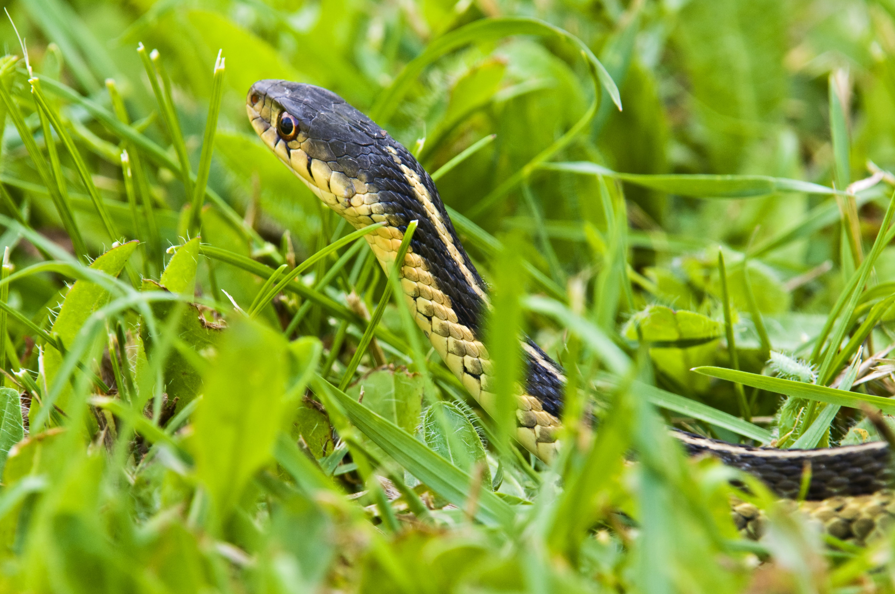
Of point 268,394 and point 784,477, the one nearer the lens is point 268,394.
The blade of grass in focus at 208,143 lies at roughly 16.2 cm from the camera.
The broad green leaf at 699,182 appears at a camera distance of 18.0 cm.
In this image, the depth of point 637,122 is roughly 21.7 cm.
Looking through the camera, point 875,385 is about 16.1 cm away.
